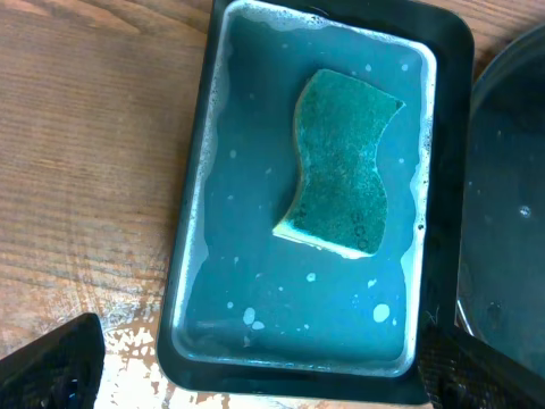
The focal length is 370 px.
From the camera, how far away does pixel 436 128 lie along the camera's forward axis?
284 mm

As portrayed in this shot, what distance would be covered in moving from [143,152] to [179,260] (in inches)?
3.07

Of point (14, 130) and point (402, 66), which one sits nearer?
point (14, 130)

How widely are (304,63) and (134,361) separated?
0.240m

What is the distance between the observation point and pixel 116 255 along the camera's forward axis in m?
0.240

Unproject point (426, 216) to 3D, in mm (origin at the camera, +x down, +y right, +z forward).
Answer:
(9, 114, 277)

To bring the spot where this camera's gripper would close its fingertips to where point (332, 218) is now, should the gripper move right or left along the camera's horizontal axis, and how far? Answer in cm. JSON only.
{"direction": "right", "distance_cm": 4.2}

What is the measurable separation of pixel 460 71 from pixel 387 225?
124 millimetres

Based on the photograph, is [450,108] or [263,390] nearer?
[263,390]

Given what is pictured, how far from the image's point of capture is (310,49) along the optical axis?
0.276 m

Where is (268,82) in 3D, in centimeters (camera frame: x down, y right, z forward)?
(-8.9, -0.3, 26.8)

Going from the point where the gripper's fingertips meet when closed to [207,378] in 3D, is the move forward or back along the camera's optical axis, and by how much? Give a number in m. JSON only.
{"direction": "forward", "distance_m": 0.128}

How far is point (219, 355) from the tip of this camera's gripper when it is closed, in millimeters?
163

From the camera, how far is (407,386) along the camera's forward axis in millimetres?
253

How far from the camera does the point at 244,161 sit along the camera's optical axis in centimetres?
25.9

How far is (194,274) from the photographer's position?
0.244m

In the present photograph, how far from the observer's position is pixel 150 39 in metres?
0.259

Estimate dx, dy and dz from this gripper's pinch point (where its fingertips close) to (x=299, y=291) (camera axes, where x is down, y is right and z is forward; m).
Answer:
(0.026, 0.022, 0.162)

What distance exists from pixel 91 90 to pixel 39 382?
22.5cm

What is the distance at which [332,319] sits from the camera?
25.9cm

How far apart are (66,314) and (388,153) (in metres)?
0.249

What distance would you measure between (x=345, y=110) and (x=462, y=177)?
0.094 m

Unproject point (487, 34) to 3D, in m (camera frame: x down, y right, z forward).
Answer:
(-0.147, 0.186, 0.323)

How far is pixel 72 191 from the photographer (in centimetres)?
23.8

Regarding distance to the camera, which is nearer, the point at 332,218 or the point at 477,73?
the point at 332,218
